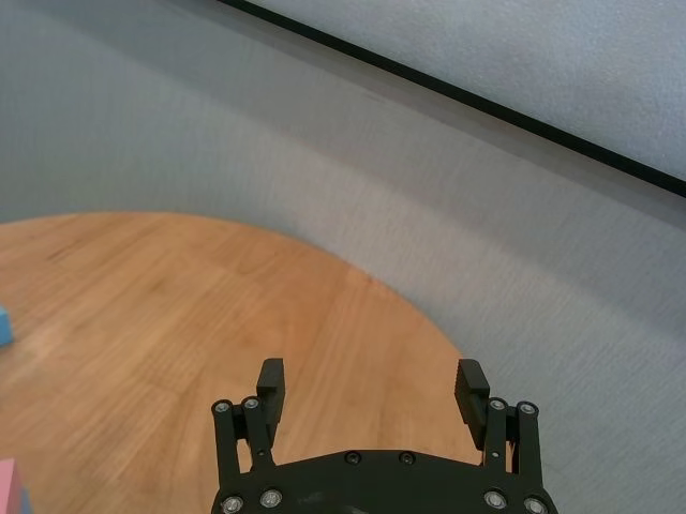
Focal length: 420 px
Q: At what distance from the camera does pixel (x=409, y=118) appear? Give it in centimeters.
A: Depth: 45.3 cm.
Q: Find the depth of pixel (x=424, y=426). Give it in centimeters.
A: Roughly 37.6 cm.
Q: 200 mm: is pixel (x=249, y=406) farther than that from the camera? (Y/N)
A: N
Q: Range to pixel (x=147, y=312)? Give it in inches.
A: About 15.5 in.
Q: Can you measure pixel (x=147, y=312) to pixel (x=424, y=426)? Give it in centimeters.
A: They're about 27.5 cm apart.
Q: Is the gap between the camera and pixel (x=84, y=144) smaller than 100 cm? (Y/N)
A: Y
